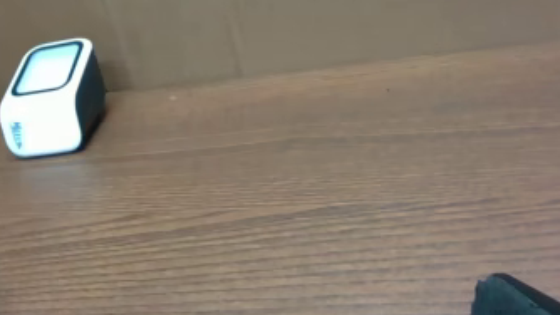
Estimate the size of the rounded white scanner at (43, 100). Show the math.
Actual size: about 11.7 cm
Edge pixels: (0, 108), (104, 89)
Size in pixels = sqrt((104 - 0)^2 + (108 - 89)^2) = 106 px
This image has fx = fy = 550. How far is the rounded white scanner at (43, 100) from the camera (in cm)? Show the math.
Distance = focal length * actual size / size in pixels = 550 * 11.7 / 106 = 60.7 cm
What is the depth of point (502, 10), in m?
0.558
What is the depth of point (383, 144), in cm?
46.0
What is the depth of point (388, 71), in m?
0.582
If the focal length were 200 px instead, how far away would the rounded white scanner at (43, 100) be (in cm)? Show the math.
Distance = focal length * actual size / size in pixels = 200 * 11.7 / 106 = 22.1 cm
